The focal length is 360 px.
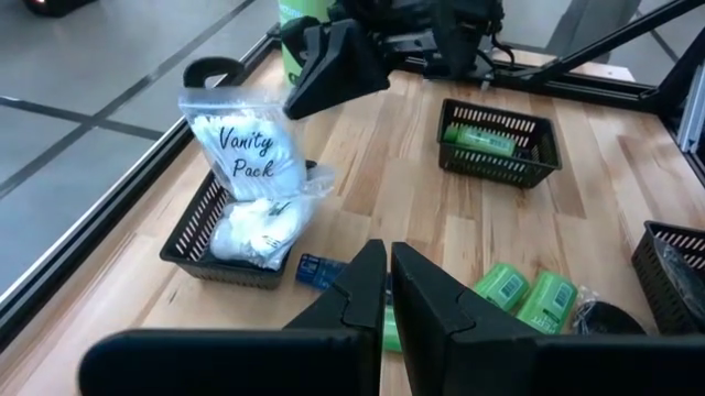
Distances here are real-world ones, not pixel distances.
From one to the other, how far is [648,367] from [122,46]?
10.787 feet

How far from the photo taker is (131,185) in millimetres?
426

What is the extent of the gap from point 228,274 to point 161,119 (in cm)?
200.3

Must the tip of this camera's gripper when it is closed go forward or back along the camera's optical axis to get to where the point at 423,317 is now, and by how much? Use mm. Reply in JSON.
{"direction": "back", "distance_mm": 38}

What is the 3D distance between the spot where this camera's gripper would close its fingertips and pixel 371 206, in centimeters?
33.7

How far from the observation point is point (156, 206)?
0.425 m

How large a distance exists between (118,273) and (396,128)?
0.412 meters

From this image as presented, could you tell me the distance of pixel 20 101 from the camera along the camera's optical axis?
6.669ft

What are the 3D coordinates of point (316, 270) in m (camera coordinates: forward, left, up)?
(0.352, 0.038, -0.068)

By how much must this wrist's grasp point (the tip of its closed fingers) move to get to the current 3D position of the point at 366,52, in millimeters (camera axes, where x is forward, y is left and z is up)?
(157, 2, 131)

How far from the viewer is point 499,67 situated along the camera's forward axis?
67.8 centimetres

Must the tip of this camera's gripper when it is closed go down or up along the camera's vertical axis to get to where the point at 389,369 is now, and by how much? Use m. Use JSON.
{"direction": "down", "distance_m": 0.129}

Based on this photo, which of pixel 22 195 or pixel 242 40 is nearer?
pixel 22 195

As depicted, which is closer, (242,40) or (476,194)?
(476,194)

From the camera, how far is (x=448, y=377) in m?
0.060

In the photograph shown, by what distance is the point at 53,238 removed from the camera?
4.567 feet

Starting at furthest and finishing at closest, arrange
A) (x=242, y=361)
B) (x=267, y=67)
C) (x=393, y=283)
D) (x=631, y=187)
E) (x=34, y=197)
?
(x=34, y=197), (x=267, y=67), (x=631, y=187), (x=393, y=283), (x=242, y=361)

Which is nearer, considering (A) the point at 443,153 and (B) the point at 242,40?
(A) the point at 443,153

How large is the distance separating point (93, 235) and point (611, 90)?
84.8cm

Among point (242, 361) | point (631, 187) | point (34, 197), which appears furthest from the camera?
point (34, 197)

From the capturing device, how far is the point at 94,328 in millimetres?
321

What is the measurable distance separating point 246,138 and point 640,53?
3.997 metres

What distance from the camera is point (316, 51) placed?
0.289m

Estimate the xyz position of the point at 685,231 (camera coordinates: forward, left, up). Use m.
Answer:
(0.375, -0.352, -0.032)

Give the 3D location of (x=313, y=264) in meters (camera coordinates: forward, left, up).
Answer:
(0.355, 0.041, -0.063)

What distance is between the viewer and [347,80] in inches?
11.17

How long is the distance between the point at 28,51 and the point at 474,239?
331.6 cm
